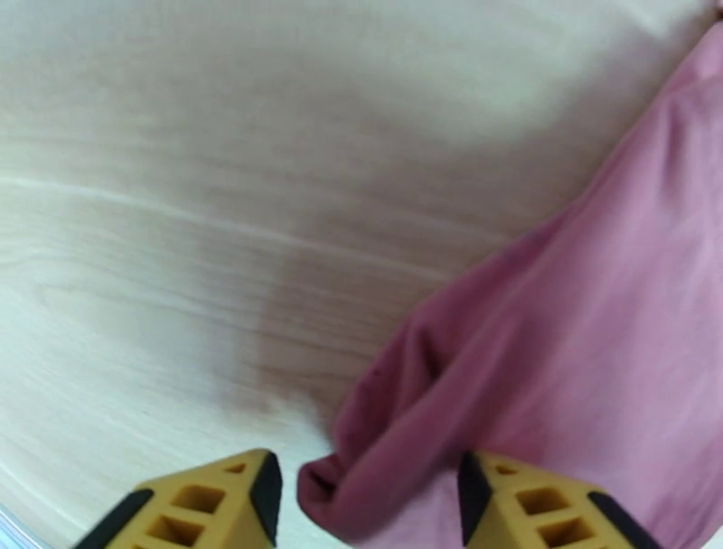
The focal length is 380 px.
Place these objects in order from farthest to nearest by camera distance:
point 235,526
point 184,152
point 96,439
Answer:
point 96,439
point 184,152
point 235,526

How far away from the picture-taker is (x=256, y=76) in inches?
3.42

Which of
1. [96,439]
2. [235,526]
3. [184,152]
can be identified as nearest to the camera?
[235,526]

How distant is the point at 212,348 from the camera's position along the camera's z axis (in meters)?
0.103

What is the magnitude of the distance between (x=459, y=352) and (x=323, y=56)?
8.3 cm

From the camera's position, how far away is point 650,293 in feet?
0.294

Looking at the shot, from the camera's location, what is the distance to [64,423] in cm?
11.1

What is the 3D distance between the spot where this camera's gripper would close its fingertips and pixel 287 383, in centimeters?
3.5

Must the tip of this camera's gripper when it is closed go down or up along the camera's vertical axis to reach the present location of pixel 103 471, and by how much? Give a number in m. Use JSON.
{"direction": "down", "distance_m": 0.033}

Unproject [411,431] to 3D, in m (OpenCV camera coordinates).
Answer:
(0.011, 0.035, 0.085)

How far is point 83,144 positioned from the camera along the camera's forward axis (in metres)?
0.089

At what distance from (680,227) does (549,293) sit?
0.056 meters

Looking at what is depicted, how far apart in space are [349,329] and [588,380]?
0.238 ft

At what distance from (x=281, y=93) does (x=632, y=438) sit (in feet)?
0.523

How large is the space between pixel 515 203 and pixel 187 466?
136mm

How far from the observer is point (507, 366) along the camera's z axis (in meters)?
0.089

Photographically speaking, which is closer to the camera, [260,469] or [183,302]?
[260,469]

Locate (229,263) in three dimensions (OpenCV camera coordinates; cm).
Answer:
(-3.7, -0.5, 9.8)

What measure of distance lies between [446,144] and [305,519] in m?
0.131

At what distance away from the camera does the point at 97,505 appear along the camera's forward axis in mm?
122

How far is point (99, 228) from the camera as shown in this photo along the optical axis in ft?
0.312

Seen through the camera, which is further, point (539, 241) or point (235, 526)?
point (539, 241)

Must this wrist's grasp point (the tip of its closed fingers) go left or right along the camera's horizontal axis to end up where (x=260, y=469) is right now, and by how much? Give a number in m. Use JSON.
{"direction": "left", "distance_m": 0.026}

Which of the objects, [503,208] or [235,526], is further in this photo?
[503,208]

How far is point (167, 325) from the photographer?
0.101m

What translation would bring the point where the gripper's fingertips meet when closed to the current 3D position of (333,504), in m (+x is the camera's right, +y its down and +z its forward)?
(-0.011, 0.012, 0.000)

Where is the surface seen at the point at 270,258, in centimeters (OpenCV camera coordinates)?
(-2.5, -0.6, 9.7)
